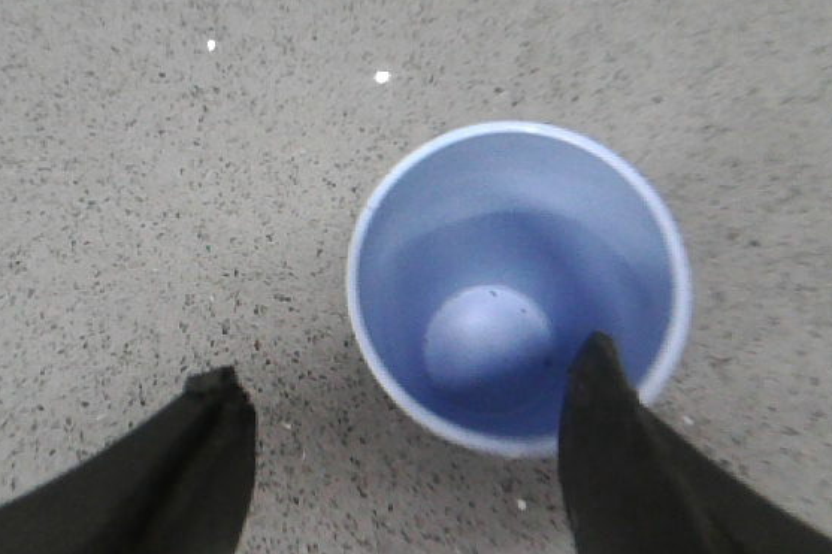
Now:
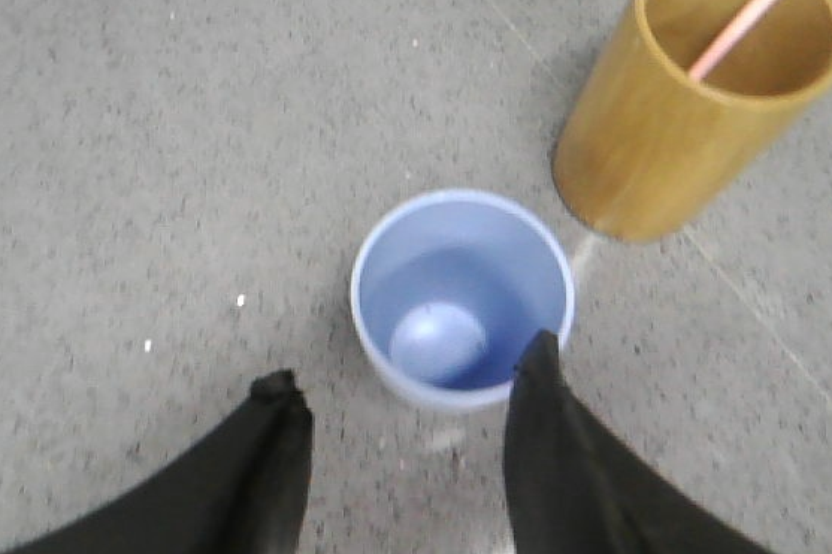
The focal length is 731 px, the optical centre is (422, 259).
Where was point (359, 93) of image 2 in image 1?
out of view
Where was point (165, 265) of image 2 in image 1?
[795, 157]
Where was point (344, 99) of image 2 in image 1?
out of view
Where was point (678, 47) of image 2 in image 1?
out of view
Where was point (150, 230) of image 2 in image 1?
[783, 110]
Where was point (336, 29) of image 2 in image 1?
out of view
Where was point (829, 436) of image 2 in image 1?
out of view
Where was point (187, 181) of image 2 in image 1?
out of view
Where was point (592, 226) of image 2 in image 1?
out of view
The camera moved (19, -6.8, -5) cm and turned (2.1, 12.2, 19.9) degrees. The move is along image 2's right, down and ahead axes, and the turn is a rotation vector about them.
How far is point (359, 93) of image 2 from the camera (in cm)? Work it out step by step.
In image 1: out of view, so can't triangulate
Depth by eye ~ 40.2 cm
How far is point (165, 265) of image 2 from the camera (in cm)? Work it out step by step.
In image 1: (795, 157)
Lens distortion: small
Without the rotation = (795, 157) rotated by (-2.1, -12.2, -19.9) degrees = (570, 105)
Shift in x = 570 - 165 = 405 px
Pixels from centre = 570 - 422 = 148 px
Depth = (focal length * move right - pixels from centre * move ahead) / shift = (731 * 19 - 148 * (-5)) / 405 = (13889 - (-740)) / 405 = 14629 / 405 = 36.1 cm
